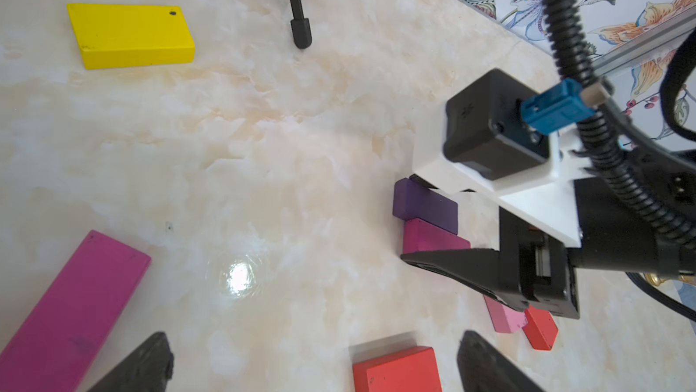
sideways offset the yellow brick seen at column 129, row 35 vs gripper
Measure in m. left 0.107
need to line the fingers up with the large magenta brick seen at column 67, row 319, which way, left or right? left
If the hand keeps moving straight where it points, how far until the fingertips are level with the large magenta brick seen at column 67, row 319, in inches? 0.9
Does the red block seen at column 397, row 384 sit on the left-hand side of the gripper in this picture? No.
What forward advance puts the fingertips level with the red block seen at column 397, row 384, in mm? 48
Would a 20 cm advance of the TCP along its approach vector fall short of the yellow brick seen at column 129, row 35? No.
